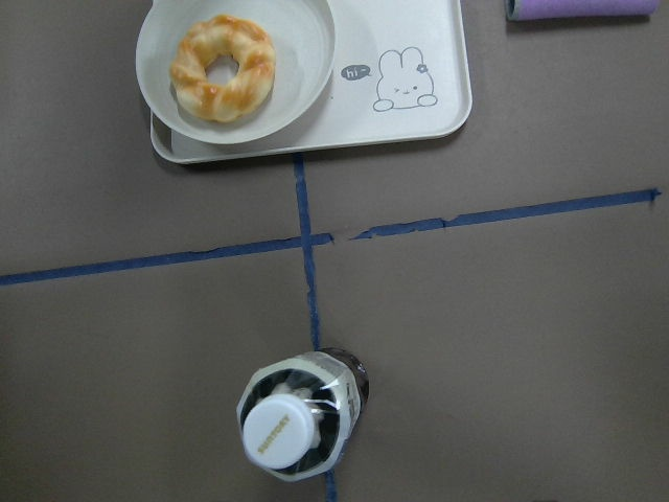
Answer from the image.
The surface at <628, 158> has a depth from the camera of 42.3 cm.
Measured from the camera, the surface at <35, 449> is 44.2 cm away.
The surface at <95, 477> lies at roughly 43.0 cm from the camera.
Measured from the camera, the surface at <369, 386> is 41.5 cm away.
Relative to the camera, the surface at <644, 86> sits at a depth of 43.3 cm.
